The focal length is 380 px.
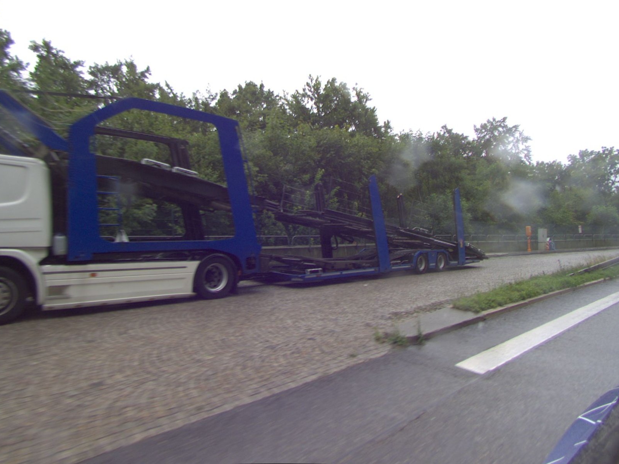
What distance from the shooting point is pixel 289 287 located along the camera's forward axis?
9.99 m

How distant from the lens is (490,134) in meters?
48.7

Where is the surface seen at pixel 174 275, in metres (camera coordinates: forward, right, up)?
(7.55, -2.72, -0.84)

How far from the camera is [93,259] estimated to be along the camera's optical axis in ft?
21.4

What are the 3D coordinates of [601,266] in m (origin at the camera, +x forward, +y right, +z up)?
(13.33, 9.53, -1.09)

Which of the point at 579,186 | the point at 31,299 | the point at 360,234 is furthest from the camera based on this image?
the point at 579,186

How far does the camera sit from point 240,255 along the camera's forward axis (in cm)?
858

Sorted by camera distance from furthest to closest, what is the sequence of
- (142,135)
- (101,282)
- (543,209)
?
(543,209)
(142,135)
(101,282)

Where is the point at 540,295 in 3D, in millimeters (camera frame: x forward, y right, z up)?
(8393, 4794, -1284)

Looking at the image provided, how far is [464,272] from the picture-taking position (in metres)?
14.1

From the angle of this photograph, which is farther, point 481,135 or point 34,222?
point 481,135

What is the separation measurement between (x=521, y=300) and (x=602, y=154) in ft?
247

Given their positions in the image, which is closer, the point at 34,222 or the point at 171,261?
the point at 34,222

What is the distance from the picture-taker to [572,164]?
72.8 m

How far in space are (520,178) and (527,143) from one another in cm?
1726

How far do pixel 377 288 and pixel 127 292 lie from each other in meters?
5.98

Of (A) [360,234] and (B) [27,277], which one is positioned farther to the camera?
(A) [360,234]

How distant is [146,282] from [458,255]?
12797mm

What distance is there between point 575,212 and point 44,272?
162 feet

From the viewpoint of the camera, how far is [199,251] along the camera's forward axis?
9.19 meters

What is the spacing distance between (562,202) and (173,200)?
54.6 meters

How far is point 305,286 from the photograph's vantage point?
10105 millimetres

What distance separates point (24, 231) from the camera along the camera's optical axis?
19.1 ft
